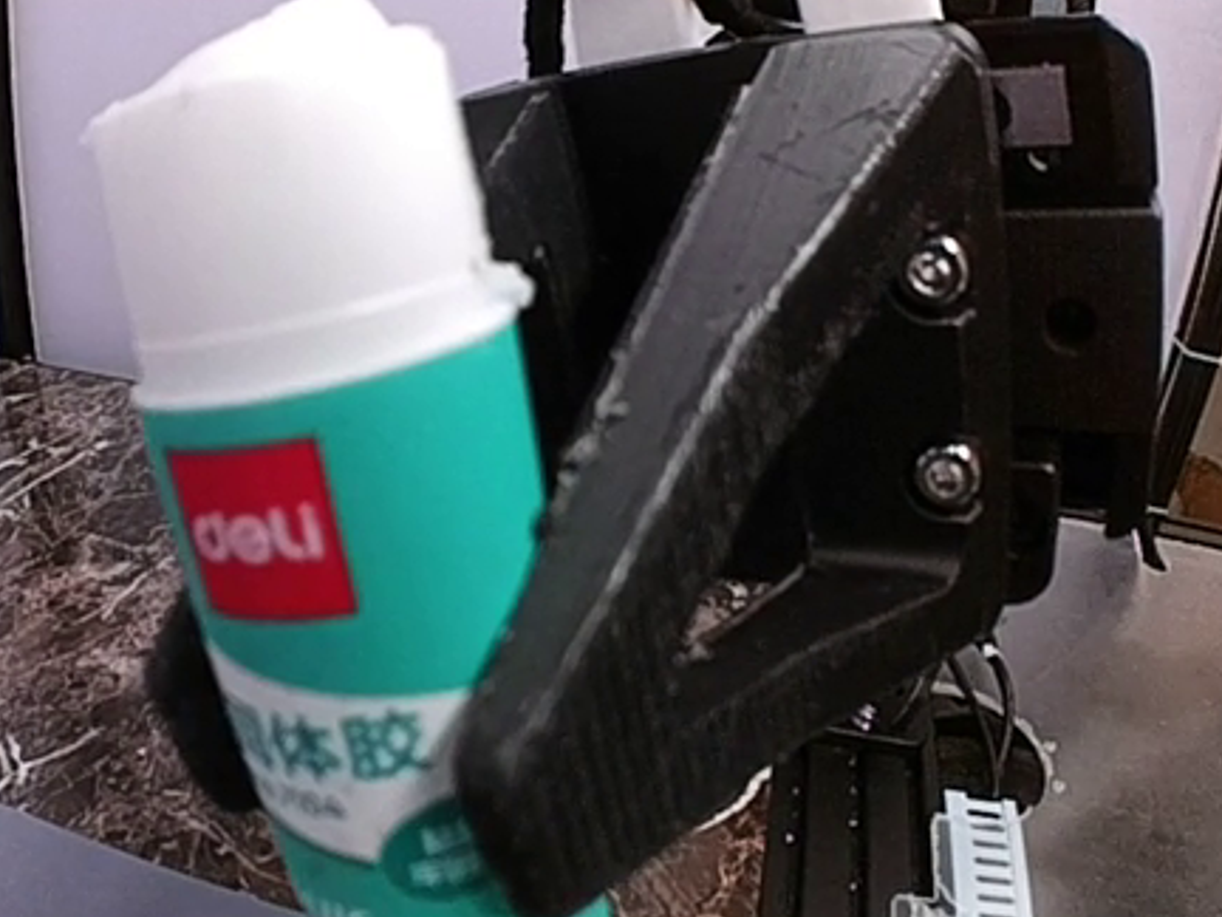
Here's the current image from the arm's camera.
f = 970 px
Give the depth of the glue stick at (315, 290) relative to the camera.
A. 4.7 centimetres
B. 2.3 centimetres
A
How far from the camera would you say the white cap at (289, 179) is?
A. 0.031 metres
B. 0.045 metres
B
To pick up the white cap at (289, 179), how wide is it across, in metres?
0.020 metres
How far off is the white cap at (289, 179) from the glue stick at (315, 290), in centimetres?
0.6 centimetres
